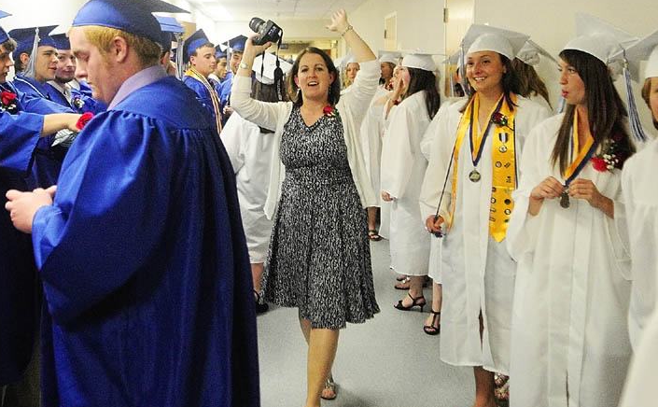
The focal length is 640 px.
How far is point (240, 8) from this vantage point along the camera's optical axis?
1531 cm

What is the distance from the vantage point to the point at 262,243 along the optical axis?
4.34 m

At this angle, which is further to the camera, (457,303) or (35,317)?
(457,303)

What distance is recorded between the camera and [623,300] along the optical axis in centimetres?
220

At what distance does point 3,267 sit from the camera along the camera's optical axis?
2.24 m

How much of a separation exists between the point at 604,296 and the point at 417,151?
2.21 m

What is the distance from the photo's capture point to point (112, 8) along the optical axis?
159 centimetres

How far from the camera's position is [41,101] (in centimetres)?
282

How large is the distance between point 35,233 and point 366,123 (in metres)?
4.82

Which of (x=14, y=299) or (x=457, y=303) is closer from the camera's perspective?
(x=14, y=299)

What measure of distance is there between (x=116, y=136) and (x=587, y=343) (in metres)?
1.74

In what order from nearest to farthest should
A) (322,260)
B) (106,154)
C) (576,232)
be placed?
(106,154) < (576,232) < (322,260)

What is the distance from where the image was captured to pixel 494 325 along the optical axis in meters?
2.70

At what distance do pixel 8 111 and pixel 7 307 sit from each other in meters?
0.80

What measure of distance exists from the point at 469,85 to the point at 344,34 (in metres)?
0.74

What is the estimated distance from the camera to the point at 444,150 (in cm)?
291

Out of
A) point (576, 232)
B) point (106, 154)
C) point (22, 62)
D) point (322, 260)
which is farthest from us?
point (22, 62)

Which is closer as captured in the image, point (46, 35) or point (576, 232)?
point (576, 232)

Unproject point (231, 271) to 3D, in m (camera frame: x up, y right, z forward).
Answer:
(-0.17, -0.25, 1.63)

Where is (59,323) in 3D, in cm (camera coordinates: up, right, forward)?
(-28, -63, 150)

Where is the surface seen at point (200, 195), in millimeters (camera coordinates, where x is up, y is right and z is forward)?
(19, -312, 1551)

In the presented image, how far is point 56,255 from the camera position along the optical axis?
1397 millimetres

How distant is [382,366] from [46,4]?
17.4ft
